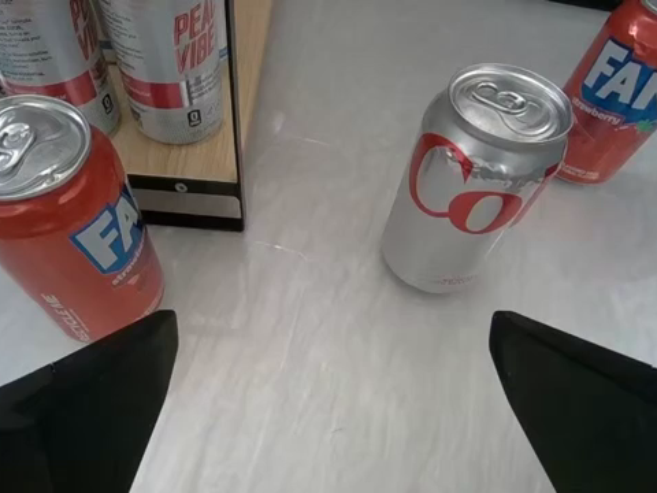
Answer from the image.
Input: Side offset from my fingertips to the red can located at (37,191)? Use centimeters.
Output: Left 10 centimeters
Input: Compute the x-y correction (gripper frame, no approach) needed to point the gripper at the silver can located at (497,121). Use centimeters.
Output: Right 8 centimeters, then up 4 centimeters
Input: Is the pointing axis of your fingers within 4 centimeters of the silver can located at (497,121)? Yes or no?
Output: No
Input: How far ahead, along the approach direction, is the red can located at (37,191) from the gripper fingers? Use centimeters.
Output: 5 centimeters
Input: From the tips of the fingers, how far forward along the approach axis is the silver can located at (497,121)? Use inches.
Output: 4 inches
